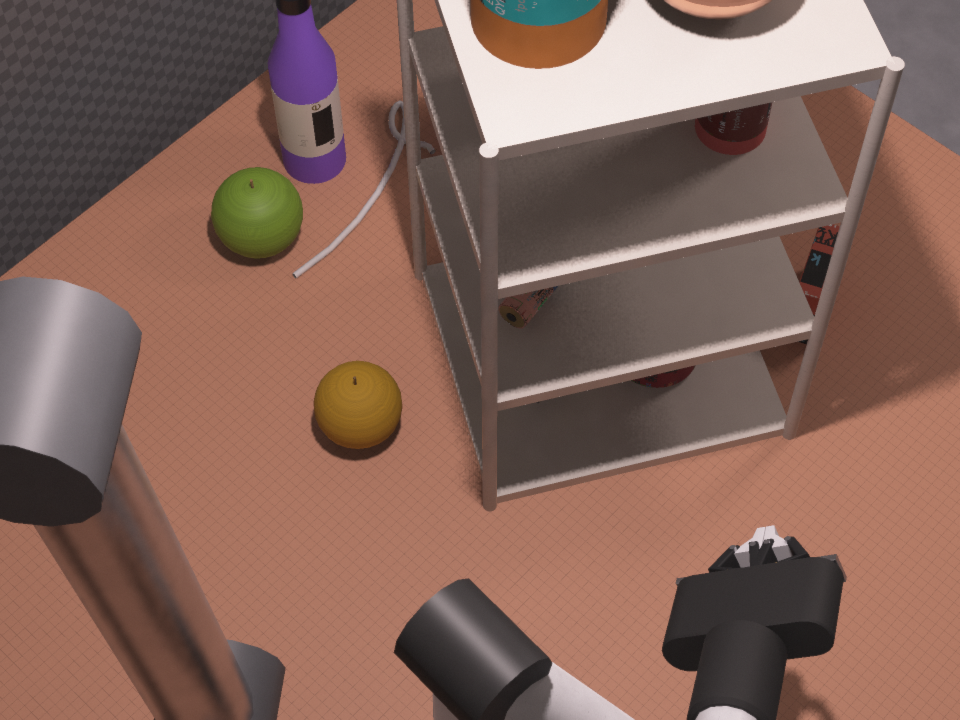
[request] Taking pixel (672, 222) as the reference, how far behind it is the bottle @ (306, 96) in depth?
A) 0.32 meters
B) 0.66 meters
C) 1.36 meters
[reply] A
[request] distance camera pixel (714, 325)
A) 2.81 meters
B) 1.41 meters
C) 11.15 meters
D) 5.59 meters
[reply] B
[request] What's the distance to pixel (756, 221) from the camera position?
A) 1.27 meters
B) 0.67 meters
[reply] A
[request] How far away does pixel (583, 412) sit from the point where this was shot?
A) 1.55 meters
B) 2.95 meters
[reply] A
[request] what is distance of pixel (714, 410) to the camera
A) 1.55 meters
B) 3.27 meters
C) 6.94 meters
[reply] A
[request] Please estimate how far the bottle @ (306, 96) lies from pixel (583, 412).
A) 0.19 meters
B) 0.37 meters
C) 0.10 meters
[reply] B
[request] please estimate depth for pixel (305, 125)
A) 0.43 meters
B) 0.22 meters
C) 0.83 meters
D) 1.62 meters
[reply] D
